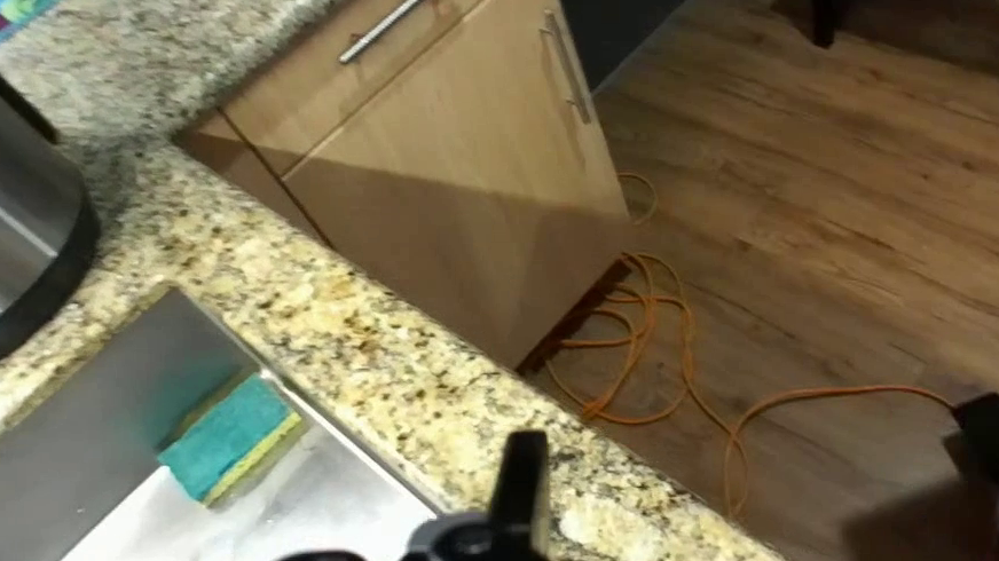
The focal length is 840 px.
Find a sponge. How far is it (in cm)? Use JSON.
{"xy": [240, 433], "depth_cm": 76.6}
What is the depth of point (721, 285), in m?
1.60
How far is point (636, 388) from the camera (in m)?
1.54
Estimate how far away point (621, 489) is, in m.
0.49
